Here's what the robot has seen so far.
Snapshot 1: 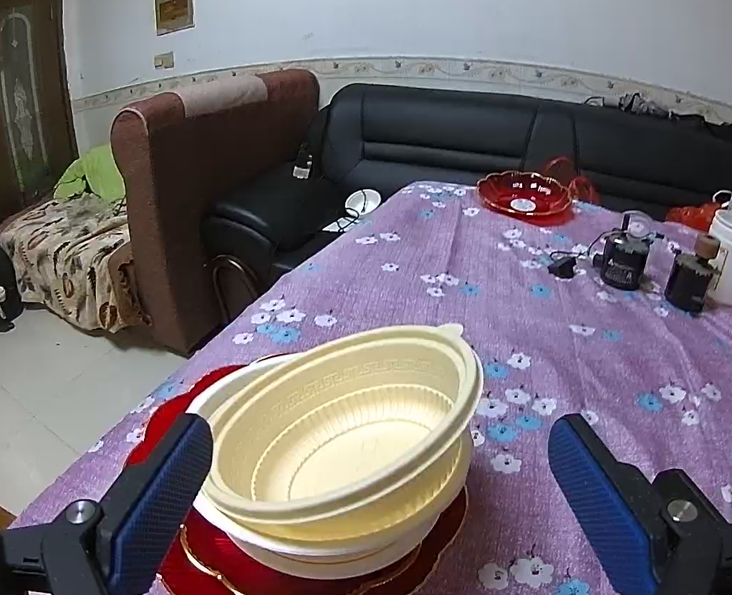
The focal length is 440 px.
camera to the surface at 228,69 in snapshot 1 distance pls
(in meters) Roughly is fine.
Somewhere near 2.01 m.
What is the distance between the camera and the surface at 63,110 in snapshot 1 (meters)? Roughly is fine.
Close to 2.45 m.
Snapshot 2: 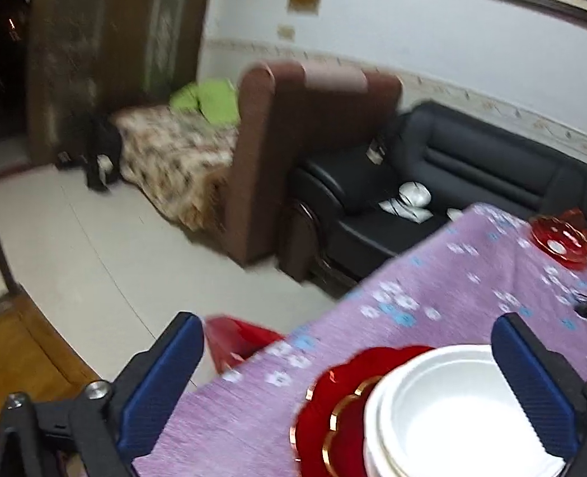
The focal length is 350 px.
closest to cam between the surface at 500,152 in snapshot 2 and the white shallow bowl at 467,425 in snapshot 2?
The nearer one is the white shallow bowl at 467,425 in snapshot 2.
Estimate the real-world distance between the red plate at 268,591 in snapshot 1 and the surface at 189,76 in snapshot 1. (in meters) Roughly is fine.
I'd say 2.55 m.
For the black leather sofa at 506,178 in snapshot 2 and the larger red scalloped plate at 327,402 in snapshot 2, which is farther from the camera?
That would be the black leather sofa.
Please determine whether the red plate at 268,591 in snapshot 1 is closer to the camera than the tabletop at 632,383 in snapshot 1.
yes
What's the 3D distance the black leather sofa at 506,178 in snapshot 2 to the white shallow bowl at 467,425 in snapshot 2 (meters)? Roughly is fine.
1.47 m or so.
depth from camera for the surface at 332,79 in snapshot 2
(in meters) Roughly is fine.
Depth: 1.34 m.
